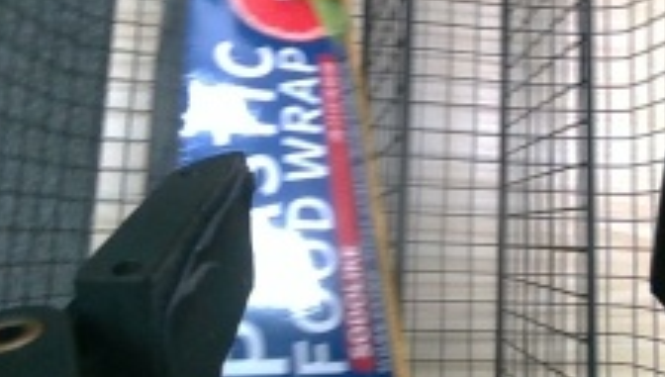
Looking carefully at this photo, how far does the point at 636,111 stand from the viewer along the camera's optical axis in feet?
1.10

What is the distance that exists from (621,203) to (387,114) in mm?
135

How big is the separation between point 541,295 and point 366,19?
0.549ft

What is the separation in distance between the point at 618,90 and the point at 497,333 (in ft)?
0.48

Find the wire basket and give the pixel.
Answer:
(654,96)

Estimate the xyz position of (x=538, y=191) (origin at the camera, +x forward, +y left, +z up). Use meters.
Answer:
(0.330, -0.108, -0.002)

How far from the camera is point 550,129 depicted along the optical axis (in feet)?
1.09

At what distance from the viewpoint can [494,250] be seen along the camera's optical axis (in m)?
0.33

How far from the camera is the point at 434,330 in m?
0.32

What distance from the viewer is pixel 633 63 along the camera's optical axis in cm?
33.6

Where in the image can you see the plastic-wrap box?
(292, 200)

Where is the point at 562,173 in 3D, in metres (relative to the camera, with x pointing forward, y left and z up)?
(0.331, -0.122, 0.008)

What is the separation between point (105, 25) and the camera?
328 mm

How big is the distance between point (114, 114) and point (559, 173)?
0.746ft

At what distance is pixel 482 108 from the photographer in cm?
33.1

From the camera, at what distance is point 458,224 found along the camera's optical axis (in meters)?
0.33
